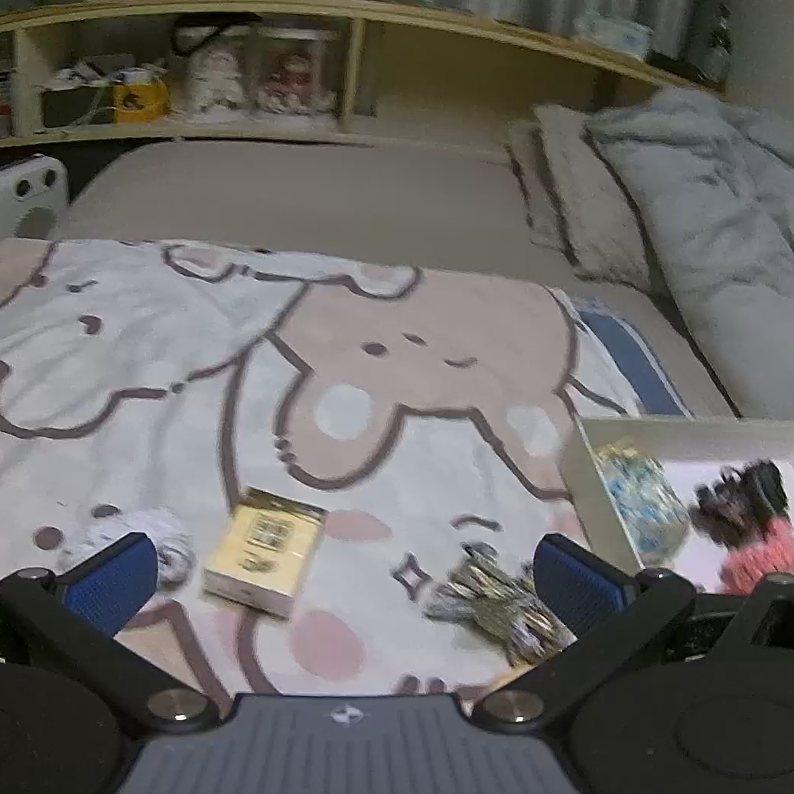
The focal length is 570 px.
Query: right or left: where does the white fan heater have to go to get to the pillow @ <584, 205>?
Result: right
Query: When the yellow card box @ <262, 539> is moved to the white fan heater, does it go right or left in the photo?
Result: left
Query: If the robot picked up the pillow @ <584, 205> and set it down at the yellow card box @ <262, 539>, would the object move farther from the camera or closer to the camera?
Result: closer
